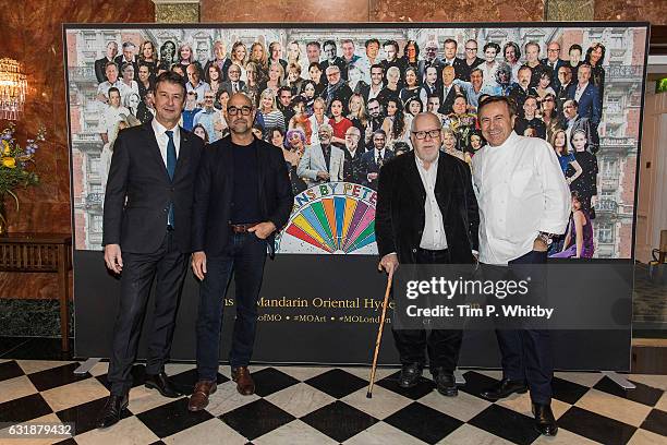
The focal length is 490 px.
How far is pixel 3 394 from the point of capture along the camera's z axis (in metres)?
3.26

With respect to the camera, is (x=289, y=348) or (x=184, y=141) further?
(x=289, y=348)

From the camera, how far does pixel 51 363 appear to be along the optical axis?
3791mm

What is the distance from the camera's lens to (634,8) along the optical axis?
407cm

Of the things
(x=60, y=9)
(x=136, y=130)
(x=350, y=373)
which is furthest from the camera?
(x=60, y=9)

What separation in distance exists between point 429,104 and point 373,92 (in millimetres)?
412

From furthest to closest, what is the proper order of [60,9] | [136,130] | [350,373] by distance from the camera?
[60,9]
[350,373]
[136,130]

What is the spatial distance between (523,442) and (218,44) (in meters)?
3.23

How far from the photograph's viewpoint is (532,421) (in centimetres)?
296

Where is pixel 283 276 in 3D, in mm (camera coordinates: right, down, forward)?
(-368, 400, 3641)

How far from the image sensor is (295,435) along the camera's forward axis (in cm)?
280

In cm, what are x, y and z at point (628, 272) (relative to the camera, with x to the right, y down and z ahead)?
(212, 36, 354)

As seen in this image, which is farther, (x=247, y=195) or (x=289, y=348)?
(x=289, y=348)

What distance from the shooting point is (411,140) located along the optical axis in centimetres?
347

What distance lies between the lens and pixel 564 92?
3.45 metres

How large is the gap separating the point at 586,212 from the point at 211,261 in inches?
104

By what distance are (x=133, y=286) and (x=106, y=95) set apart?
1525mm

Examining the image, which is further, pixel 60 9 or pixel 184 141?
pixel 60 9

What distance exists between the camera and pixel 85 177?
3670 millimetres

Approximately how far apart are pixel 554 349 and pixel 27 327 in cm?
447

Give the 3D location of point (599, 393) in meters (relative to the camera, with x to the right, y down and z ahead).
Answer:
(1.83, 1.17, 3.37)

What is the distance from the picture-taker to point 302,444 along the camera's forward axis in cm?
271

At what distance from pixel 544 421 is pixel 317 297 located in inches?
65.8
